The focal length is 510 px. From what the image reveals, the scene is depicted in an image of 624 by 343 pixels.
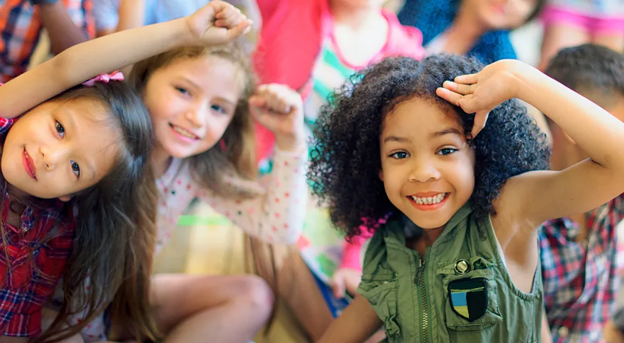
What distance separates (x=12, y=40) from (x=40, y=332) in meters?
0.58

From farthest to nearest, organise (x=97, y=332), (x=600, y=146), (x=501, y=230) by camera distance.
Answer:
(x=97, y=332), (x=501, y=230), (x=600, y=146)

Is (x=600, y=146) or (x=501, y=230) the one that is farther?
(x=501, y=230)

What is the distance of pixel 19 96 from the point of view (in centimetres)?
85

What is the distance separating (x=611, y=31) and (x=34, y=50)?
1.19m

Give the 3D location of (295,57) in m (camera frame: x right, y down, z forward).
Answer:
(-0.04, -0.25, 1.09)

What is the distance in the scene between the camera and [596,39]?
41.4 inches

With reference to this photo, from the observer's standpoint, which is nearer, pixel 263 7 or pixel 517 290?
pixel 517 290

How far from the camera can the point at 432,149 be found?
2.52 ft

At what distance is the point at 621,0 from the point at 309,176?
76 centimetres

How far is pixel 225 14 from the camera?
0.91 m

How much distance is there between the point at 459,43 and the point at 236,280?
687mm

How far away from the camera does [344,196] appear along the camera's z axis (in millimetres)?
930

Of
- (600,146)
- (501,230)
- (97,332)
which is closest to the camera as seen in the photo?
(600,146)

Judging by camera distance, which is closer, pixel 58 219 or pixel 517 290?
pixel 517 290

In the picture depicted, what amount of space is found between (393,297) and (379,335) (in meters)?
0.21

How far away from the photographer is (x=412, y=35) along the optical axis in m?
1.07

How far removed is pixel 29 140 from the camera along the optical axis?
0.82 m

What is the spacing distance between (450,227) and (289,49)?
0.53 metres

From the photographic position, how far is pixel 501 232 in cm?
80

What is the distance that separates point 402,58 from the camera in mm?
855

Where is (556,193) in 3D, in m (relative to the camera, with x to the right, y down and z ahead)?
(0.35, 0.03, 0.73)

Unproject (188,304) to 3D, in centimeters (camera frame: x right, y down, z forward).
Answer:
(-26, 28, 107)
